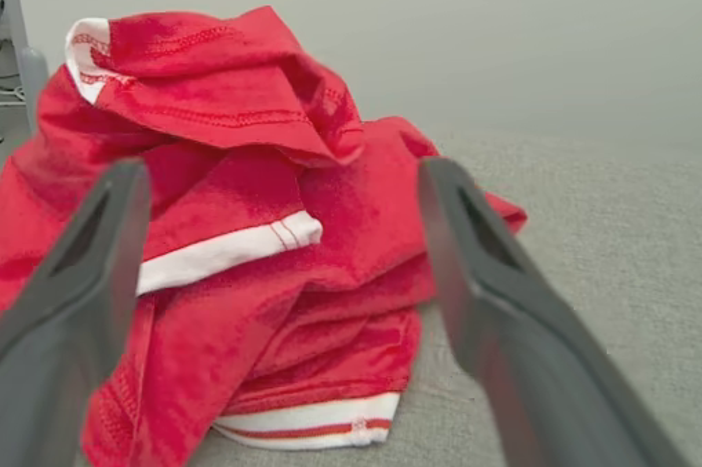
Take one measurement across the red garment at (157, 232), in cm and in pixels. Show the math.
Actual size ≈ 19.3 cm
Opposite edges: (8, 163), (414, 352)
Size in pixels = √((414 − 8)² + (352 − 163)²) = 448 px
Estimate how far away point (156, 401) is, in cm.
23.4
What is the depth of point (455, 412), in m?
0.254
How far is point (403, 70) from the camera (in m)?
0.808
